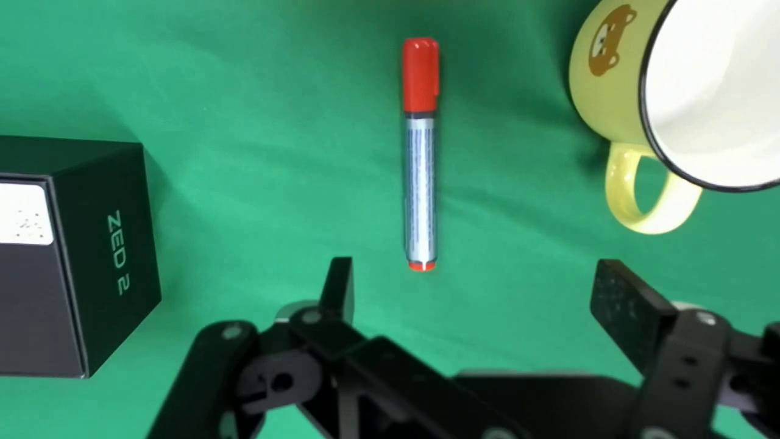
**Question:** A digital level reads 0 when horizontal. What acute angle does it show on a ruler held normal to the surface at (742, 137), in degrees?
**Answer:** 5°

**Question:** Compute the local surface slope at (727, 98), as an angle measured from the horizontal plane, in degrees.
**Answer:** 86°

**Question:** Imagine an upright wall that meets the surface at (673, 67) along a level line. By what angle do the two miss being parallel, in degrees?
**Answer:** 86°

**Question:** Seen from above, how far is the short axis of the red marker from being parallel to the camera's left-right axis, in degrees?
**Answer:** 3°

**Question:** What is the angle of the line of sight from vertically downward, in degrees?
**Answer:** 20°

